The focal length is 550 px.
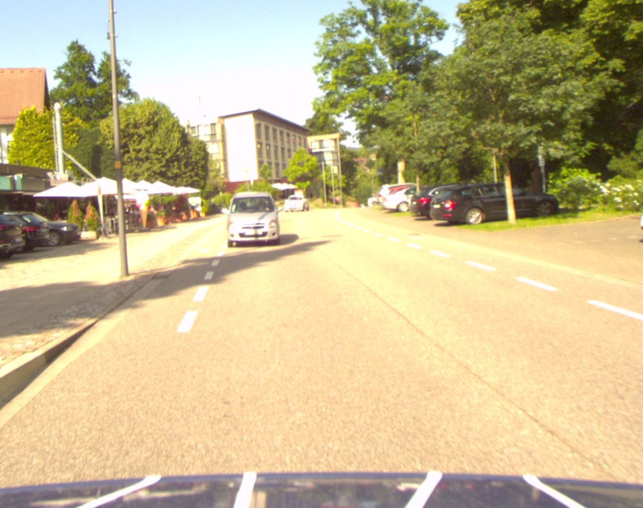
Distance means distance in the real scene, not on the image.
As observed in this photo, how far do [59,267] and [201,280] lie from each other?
5.37 metres

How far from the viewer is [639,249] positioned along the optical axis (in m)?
12.3

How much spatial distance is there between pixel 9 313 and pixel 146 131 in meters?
38.3

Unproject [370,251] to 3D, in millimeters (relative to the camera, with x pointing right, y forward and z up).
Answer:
(1163, 14993, 127)

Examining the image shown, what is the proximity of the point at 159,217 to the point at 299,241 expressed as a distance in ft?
54.8

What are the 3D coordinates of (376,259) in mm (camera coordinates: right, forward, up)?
(1156, 13165, -86)

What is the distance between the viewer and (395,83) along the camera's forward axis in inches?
1655

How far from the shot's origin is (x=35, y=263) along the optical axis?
588 inches

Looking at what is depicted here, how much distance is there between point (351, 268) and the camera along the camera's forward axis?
1183 centimetres

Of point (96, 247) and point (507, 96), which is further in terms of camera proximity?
point (96, 247)

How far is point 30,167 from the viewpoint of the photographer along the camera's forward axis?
3346cm

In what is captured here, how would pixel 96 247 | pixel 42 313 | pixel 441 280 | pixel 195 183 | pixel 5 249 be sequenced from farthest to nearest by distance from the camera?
pixel 195 183 > pixel 96 247 > pixel 5 249 > pixel 441 280 > pixel 42 313

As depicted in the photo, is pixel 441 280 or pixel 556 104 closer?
pixel 441 280

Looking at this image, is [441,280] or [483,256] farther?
[483,256]

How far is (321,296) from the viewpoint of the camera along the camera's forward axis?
8.96 meters

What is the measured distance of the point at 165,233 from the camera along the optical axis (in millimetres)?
24938

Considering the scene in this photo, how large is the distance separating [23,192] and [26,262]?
13493mm

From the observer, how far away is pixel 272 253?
15.1 m

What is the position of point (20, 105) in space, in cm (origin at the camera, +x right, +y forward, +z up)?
(-2826, 4647, 1373)

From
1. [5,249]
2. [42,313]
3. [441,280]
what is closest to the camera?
[42,313]

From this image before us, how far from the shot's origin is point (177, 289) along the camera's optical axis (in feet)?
32.5

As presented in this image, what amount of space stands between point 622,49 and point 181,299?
97.7ft

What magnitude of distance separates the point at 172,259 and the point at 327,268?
4876mm
